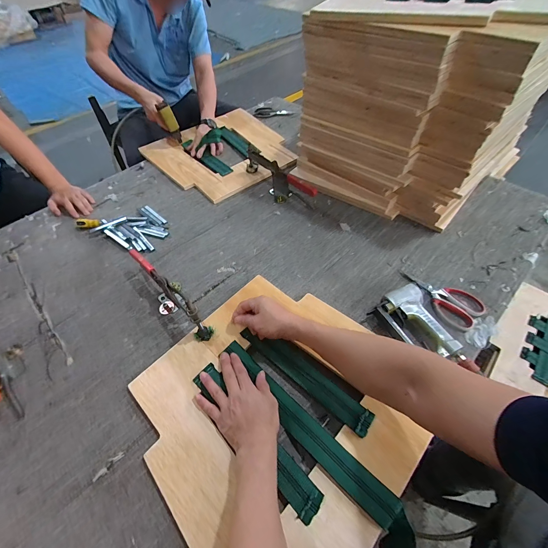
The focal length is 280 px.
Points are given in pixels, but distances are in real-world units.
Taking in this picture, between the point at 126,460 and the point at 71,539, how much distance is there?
4.50 inches

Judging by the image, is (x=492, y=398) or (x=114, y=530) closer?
(x=492, y=398)

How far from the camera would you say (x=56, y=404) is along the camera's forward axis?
54.5 cm

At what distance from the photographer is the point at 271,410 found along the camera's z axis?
479mm

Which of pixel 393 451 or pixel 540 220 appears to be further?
pixel 540 220

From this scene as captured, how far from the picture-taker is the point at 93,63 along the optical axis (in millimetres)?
1035

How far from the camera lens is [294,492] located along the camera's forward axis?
43.3cm

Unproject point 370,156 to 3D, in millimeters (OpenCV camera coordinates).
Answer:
(256, -311, 735)

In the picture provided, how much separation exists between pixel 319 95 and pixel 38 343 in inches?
36.10

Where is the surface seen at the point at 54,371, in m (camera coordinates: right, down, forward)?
(-0.467, 0.206, 0.586)

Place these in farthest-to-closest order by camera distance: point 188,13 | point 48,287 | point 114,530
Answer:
point 188,13 > point 48,287 > point 114,530

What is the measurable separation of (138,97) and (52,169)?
403mm

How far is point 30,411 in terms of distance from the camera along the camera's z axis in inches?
21.02

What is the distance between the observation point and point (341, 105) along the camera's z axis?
714 mm

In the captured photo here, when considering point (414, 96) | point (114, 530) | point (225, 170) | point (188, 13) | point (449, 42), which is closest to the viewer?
point (114, 530)

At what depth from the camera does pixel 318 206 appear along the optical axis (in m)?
0.86

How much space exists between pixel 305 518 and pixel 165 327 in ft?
1.45

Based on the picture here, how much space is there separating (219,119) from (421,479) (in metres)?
1.45

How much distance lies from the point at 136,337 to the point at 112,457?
0.751ft

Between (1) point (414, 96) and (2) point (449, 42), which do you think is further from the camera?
(1) point (414, 96)

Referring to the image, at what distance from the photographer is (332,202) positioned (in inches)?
34.31

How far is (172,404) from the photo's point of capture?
523 millimetres

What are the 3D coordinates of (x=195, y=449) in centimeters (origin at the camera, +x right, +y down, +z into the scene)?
(-13.6, 30.4, 47.7)
